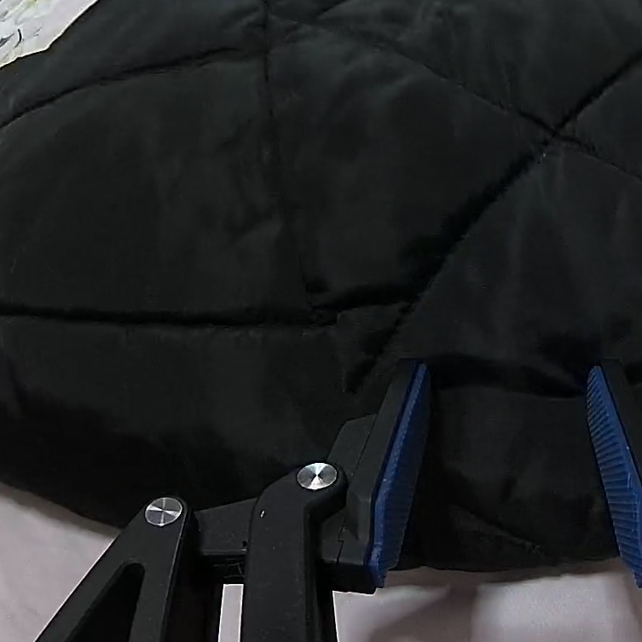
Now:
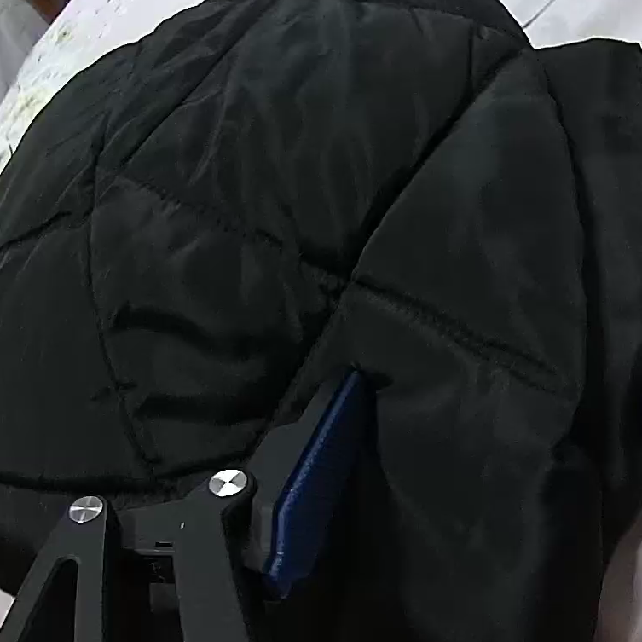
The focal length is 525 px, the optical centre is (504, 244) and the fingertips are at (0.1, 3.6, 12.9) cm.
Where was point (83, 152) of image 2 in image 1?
[245, 4]
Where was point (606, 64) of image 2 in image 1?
out of view
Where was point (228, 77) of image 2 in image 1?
out of view
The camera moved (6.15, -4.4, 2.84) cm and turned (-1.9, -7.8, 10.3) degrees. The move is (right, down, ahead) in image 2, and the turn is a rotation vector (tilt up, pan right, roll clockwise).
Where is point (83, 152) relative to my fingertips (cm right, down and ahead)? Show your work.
In image 1: (245, 4)
Lens distortion: too large to triangulate
Depth ≈ 13.6 cm
Right of the camera ≈ -14.6 cm
Down from the camera ≈ -3.2 cm
From the fingertips = (right, down, depth) − fingertips = (-14.6, -3.2, 13.6) − (0.1, 3.6, 12.9) = (-14.7, -6.8, 0.7) cm
Between the fingers? no
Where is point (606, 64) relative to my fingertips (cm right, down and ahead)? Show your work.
In image 1: out of view, so can't triangulate
Depth ≈ 15.5 cm
Right of the camera ≈ 3.2 cm
Down from the camera ≈ -5.6 cm
From the fingertips = (right, down, depth) − fingertips = (3.2, -5.6, 15.5) − (0.1, 3.6, 12.9) = (3.1, -9.2, 2.6) cm
Between the fingers? no
